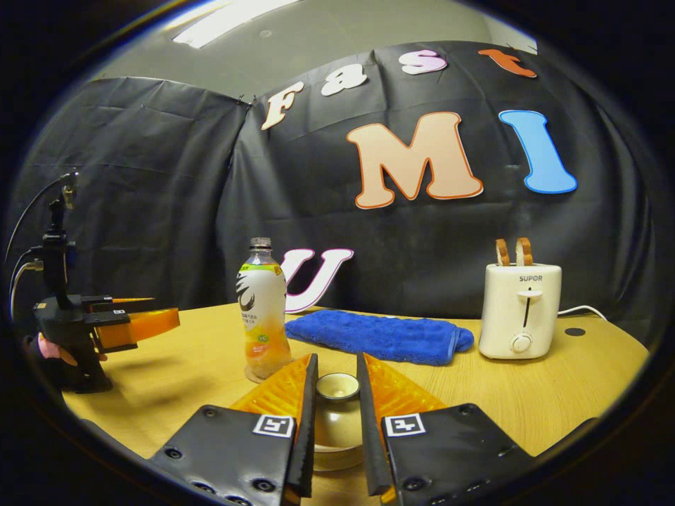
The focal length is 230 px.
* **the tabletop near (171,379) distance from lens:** 8.6 inches
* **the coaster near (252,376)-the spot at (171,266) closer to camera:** the coaster near (252,376)
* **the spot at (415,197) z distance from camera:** 23.8 inches
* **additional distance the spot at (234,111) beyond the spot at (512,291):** 31.5 inches
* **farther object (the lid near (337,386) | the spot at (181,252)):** the spot at (181,252)
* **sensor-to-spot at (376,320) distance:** 19.3 inches
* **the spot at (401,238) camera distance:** 25.3 inches
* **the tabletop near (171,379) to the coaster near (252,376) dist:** 5.5 inches
